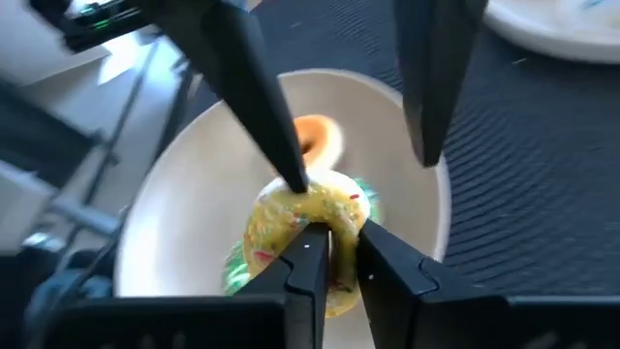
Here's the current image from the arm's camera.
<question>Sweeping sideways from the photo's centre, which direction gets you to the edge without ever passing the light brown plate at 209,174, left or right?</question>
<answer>Right.</answer>
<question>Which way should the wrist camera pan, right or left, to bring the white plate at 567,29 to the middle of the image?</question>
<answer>Right.</answer>
